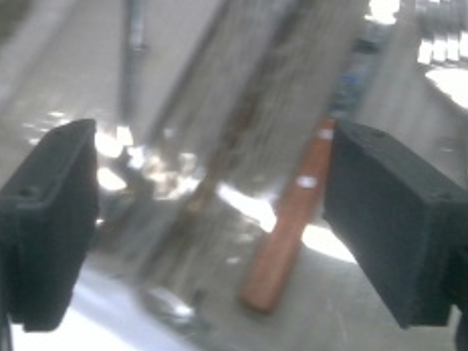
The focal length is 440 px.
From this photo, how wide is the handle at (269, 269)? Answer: Something like 0.6 inches.
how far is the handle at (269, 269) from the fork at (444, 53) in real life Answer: Estimated: 5.9 inches.
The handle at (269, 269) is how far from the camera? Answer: Estimated at 7.9 inches.
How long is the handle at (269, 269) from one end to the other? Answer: It's 4.0 inches long.
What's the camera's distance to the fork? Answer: About 9.2 inches.
